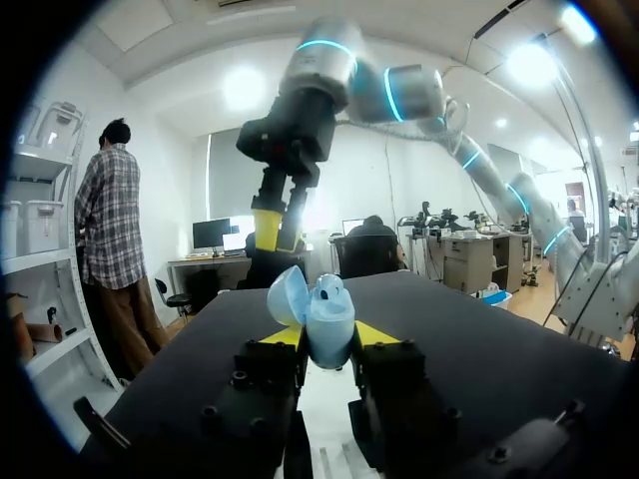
Query: How far does the camera sit from the case near (325, 317)?
Result: 10.0 cm
Query: Can you tell how far point (226, 225) is from the camera?
Result: 229.0 cm
Query: What's the distance from my viewpoint to point (414, 240)?
Result: 250.4 cm
Query: how about point (307, 157), is it farther than 50 cm from the camera
Write 1 for yes and 0 for no.
Result: 0
Query: Compared with point (297, 116), is point (320, 177) farther from the camera? Write 1 for yes and 0 for no.
Result: 1
Query: Would you say point (165, 239) is behind point (294, 163), depth-wise, from the camera's view? Write 1 for yes and 0 for no.
Result: 1
Query: Next, the distance between point (320, 177) and the case near (325, 317).
Result: 272.7 cm
